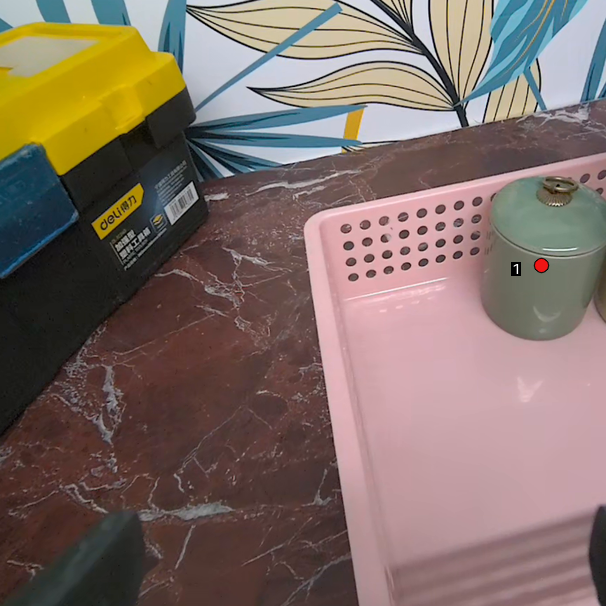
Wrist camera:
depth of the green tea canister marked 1 0.300 m from the camera.
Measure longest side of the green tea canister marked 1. I'd put the green tea canister marked 1 at 0.110 m.
